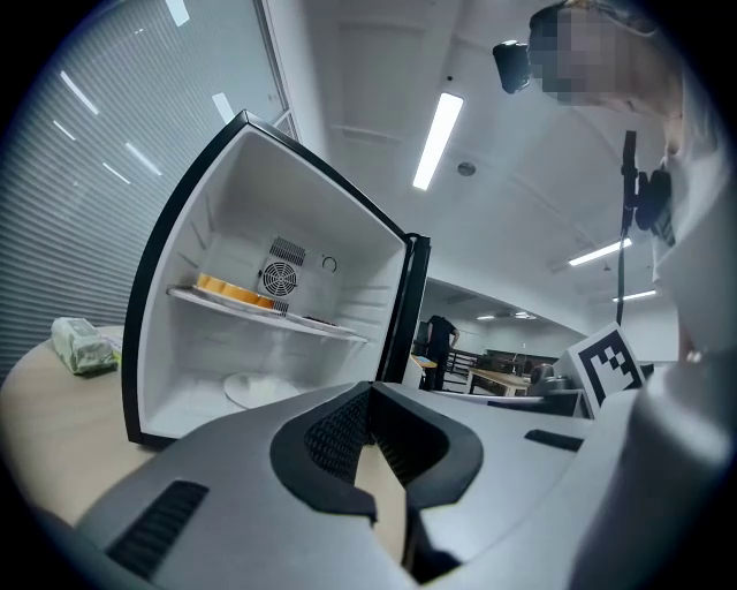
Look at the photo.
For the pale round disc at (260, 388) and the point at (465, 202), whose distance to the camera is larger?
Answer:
the point at (465, 202)
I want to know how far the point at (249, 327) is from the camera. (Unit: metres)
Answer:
0.355m
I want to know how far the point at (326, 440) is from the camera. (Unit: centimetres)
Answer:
6.6cm
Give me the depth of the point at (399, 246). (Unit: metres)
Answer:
0.392m
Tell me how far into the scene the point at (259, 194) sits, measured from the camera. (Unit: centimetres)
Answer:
28.3cm
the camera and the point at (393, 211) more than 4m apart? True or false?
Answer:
false
